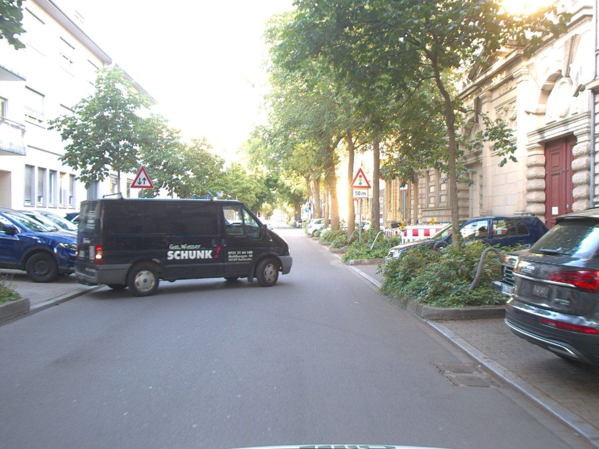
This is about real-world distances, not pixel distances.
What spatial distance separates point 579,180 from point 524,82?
5.23 m

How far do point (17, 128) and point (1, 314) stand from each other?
50.8 ft

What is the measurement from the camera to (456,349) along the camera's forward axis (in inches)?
296

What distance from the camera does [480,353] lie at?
7.21 m

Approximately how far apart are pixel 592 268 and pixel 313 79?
29.5 ft

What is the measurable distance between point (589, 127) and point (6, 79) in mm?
20059

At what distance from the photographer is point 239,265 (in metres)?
13.7

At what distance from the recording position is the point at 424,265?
12587 millimetres

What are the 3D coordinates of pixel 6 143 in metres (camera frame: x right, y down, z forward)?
(-10.39, -2.75, 21.74)

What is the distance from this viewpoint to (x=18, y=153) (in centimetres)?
2262

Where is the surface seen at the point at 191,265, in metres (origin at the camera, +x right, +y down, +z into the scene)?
(-2.33, 0.84, 13.05)

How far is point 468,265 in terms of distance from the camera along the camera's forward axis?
10569 millimetres

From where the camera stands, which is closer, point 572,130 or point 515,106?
point 572,130

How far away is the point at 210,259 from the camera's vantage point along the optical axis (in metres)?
13.3

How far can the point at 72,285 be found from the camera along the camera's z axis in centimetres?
1416

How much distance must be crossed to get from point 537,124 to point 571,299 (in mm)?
17034

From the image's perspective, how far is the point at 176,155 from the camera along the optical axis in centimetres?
2919

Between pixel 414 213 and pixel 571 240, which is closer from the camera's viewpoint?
pixel 571 240

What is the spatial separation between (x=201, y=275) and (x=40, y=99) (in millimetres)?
18956

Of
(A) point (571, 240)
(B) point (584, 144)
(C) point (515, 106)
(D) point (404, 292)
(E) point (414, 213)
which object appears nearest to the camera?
(A) point (571, 240)

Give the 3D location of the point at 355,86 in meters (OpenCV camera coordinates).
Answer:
(1.04, -2.45, 11.26)

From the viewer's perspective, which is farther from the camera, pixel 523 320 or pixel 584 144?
pixel 584 144

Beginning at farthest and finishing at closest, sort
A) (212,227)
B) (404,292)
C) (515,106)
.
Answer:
(515,106) → (212,227) → (404,292)
